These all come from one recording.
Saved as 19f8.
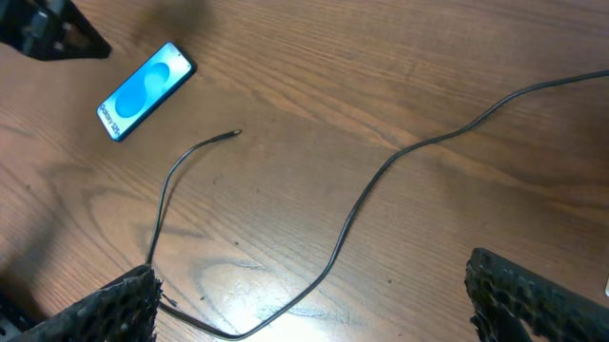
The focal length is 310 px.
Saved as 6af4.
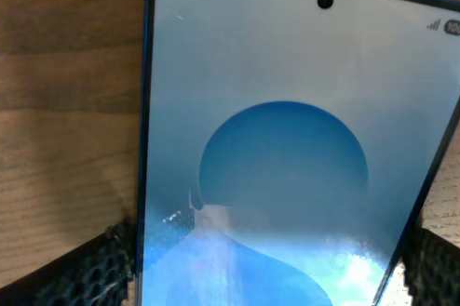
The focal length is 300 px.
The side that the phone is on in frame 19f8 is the left.
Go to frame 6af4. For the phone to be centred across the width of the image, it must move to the left.
